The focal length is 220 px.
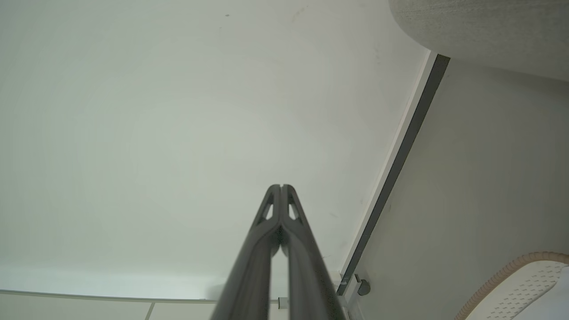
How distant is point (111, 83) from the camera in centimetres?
55.2

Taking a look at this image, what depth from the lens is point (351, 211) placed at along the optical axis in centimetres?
86.0

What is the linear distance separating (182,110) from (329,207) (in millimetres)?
600

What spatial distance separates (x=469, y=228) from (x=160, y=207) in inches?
36.93

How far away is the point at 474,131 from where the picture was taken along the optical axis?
50.3 centimetres

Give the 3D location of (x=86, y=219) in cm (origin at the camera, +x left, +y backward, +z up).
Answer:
(74.8, -79.5, -15.9)

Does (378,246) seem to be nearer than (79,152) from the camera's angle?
No

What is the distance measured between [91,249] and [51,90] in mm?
666

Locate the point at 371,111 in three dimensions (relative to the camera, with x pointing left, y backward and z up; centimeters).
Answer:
(-25.7, -64.0, 19.3)

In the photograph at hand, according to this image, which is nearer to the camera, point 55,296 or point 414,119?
point 414,119

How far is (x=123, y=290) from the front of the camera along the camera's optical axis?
1.013 metres

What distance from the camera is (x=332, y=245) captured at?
0.965m

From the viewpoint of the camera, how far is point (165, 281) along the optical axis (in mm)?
1023

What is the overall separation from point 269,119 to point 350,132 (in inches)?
10.04

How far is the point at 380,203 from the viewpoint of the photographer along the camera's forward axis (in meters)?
0.832

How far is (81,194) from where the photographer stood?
0.733m

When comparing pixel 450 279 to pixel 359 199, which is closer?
pixel 450 279

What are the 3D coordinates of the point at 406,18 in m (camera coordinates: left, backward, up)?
(-0.168, -0.287, 0.217)

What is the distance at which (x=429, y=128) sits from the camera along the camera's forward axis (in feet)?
2.115

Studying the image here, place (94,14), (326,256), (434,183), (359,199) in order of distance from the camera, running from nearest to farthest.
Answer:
(94,14)
(434,183)
(359,199)
(326,256)

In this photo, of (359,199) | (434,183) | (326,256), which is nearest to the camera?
(434,183)

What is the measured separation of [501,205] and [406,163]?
0.321 metres

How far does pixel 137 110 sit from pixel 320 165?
0.563m
